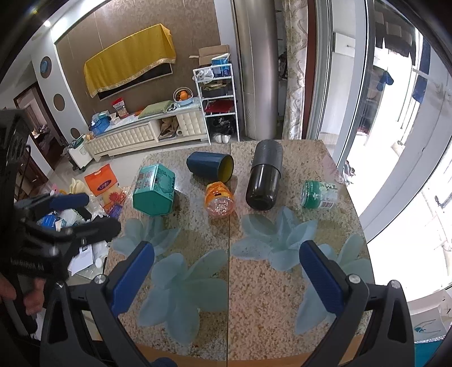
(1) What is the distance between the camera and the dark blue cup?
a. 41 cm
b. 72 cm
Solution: a
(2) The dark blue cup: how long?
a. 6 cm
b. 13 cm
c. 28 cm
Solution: b
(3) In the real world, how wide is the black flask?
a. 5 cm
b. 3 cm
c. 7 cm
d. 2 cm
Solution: c
